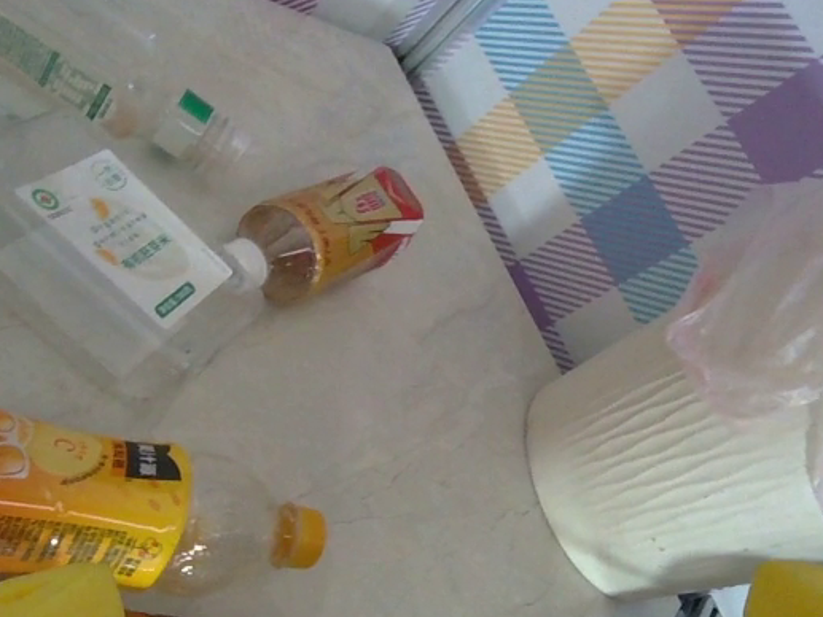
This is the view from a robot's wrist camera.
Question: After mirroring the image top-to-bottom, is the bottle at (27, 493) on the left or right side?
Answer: left

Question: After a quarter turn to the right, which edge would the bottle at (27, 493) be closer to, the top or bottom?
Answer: top

